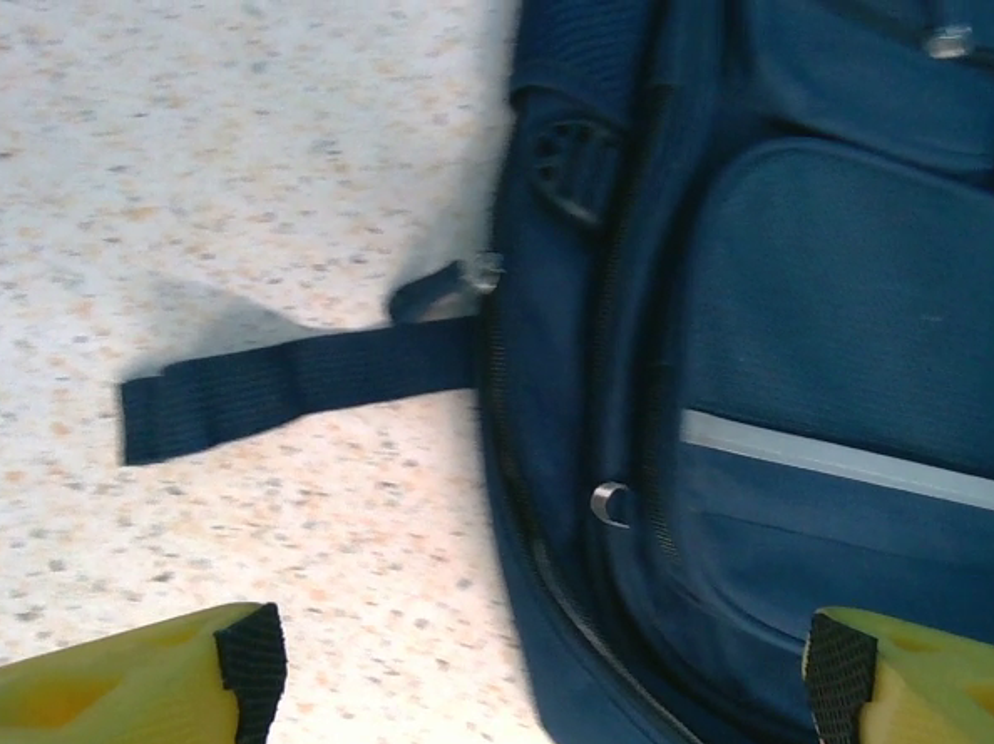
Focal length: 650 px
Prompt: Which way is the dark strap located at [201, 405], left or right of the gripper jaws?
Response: left

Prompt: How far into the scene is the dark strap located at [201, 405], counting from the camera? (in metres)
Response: 0.20 m

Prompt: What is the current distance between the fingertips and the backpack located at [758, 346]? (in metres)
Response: 0.13 m

